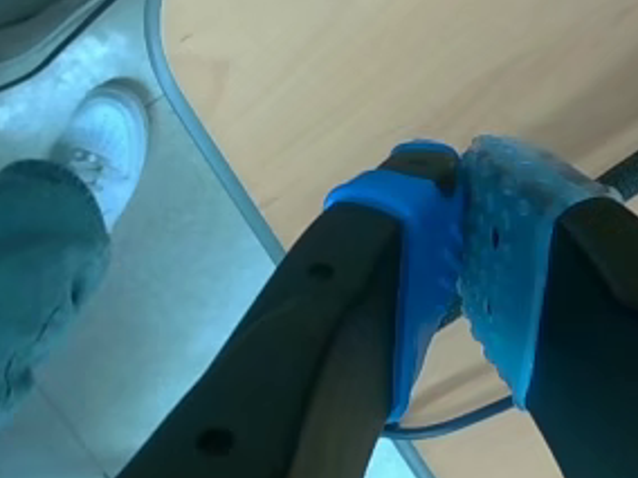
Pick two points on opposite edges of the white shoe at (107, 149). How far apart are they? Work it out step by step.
Actual size ≈ 10.7 cm
Edge pixels: (67, 124), (142, 170)
Size in pixels = √((142 - 67)² + (170 - 124)²) = 88 px
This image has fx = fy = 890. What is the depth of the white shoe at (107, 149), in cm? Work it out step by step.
Distance = focal length · actual size / size in pixels = 890 · 10.7 / 88 = 108.2 cm
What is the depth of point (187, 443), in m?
0.07
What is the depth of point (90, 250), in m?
1.01
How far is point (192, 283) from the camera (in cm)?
117.8
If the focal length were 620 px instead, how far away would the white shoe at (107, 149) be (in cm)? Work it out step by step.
Distance = focal length · actual size / size in pixels = 620 · 10.7 / 88 = 75.4 cm
